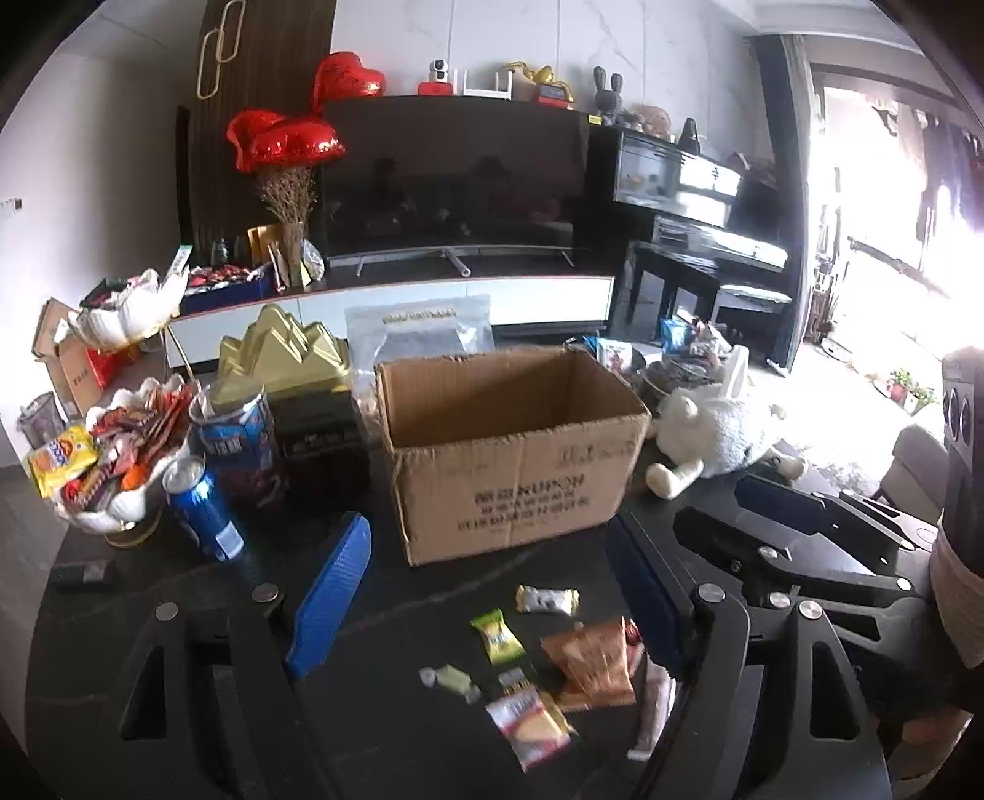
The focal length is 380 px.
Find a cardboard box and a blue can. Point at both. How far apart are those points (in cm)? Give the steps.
Cardboard box: pixel (507, 448), depth ≈ 28.3 cm
Blue can: pixel (196, 498), depth ≈ 27.1 cm
Offset across the image ≈ 29.2 cm
Depth offset = 28.3 - 27.1 = 1.2 cm
Straight-line distance = √(offset across the image² + depth offset²) = √(29.2² + 1.2²) = 29.2 cm
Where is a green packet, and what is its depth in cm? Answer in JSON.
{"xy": [503, 645], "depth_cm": 28.1}
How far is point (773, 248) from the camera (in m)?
1.495
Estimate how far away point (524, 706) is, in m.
0.225
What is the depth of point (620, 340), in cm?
198.0
